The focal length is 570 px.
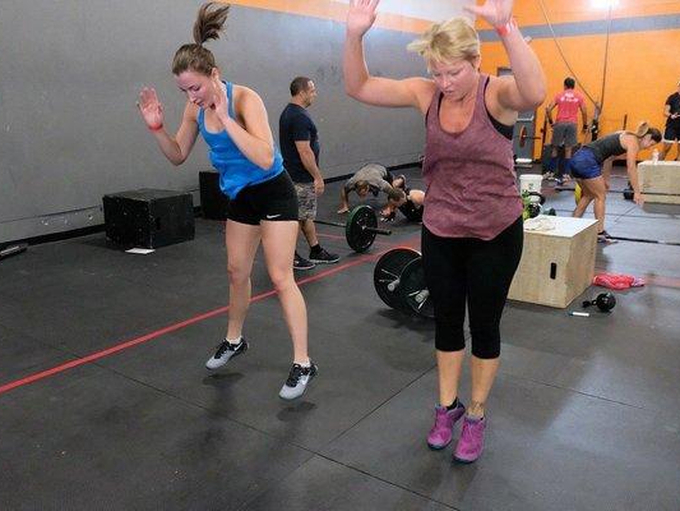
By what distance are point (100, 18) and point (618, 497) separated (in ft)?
17.4

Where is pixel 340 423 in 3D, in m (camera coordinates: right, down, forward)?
(0.00, 0.60, 2.04)

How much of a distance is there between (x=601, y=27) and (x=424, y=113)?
34.4 feet

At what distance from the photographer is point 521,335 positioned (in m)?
2.86

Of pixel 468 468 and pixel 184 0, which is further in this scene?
pixel 184 0

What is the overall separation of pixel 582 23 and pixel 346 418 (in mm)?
10725

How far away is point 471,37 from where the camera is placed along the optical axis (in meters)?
1.39

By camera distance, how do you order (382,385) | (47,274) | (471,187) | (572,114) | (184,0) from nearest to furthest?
(471,187) < (382,385) < (47,274) < (184,0) < (572,114)

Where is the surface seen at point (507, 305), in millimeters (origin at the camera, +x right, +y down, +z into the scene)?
(967, 292, 3320)

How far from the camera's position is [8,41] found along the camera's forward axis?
4.47 metres

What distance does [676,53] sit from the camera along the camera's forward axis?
9862 mm

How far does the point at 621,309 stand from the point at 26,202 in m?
4.60

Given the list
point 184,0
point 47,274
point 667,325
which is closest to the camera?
point 667,325

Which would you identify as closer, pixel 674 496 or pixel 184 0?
pixel 674 496

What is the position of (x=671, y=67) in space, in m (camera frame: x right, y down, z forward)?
(5.70, -3.24, 9.93)

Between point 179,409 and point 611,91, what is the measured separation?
1063 centimetres

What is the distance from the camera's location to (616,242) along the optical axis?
15.9ft

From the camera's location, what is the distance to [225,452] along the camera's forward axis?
6.10 feet

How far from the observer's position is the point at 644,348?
8.89ft

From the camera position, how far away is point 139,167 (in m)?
5.63

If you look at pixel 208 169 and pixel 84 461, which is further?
pixel 208 169

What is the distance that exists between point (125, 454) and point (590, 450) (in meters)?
1.53

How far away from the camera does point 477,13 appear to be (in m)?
1.29
